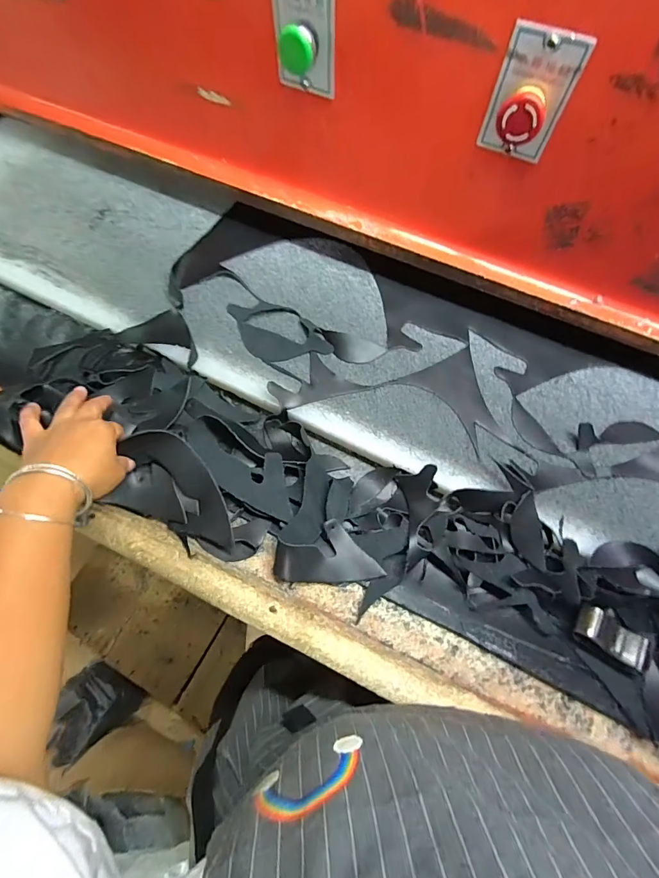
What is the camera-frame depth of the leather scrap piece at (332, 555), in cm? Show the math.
Edges: (273, 572), (385, 572)
True size across the line of sight ≈ 13.0 cm
Size in the image = 385 - 273 = 112 px
Focal length ≈ 390 px
Distance from the camera = focal length * true size / size in the image = 390 * 13.0 / 112 = 45.3 cm
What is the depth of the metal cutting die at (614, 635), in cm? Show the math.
Edges: (579, 612), (650, 661)
True size across the line of sight ≈ 9.7 cm
Size in the image = sqrt((650 - 579)^2 + (661 - 612)^2) = 86 px
Distance from the camera = focal length * true size / size in the image = 390 * 9.7 / 86 = 44.0 cm
